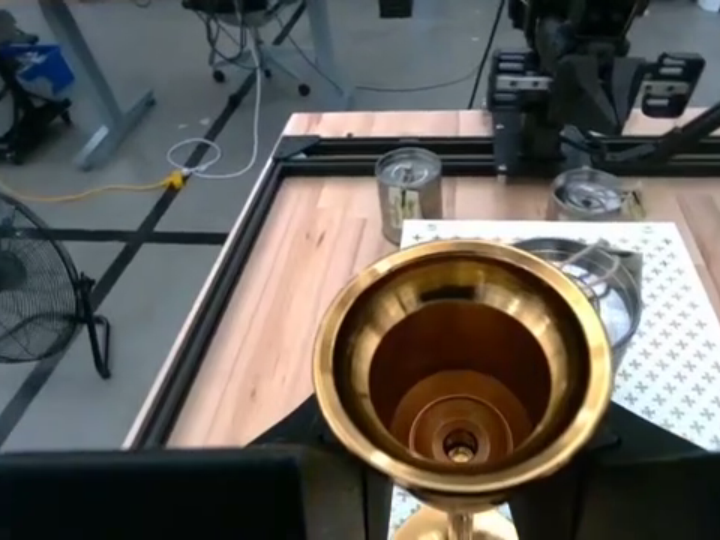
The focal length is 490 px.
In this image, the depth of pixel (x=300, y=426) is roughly 6.6 centimeters.
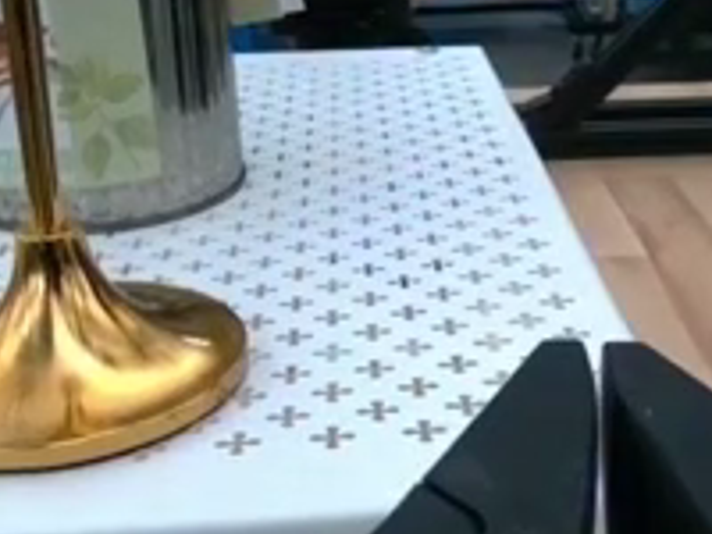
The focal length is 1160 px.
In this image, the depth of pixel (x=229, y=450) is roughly 20.1 centimeters.
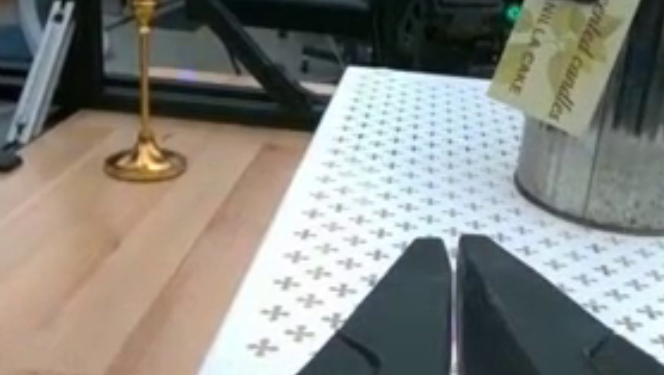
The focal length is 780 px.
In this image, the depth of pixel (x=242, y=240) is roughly 55.7 centimeters.
